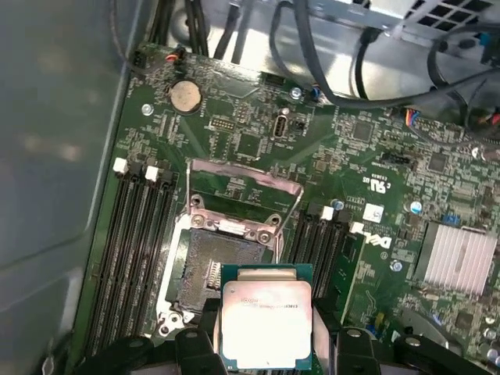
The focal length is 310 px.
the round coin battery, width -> I'd put it at 2.1 cm.
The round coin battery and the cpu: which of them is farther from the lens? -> I'd go with the round coin battery.
